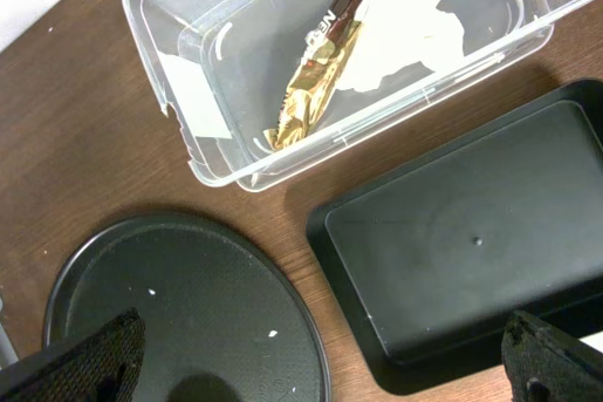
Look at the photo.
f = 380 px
Operator: in the frame, does the gold wrapper sit left or right of the shallow black rectangular tray at (526, 220)?
Robot: left
Operator: If the robot picked up the gold wrapper, which way would it have to carry it in the image to reach the shallow black rectangular tray at (526, 220), down or up?
Robot: down
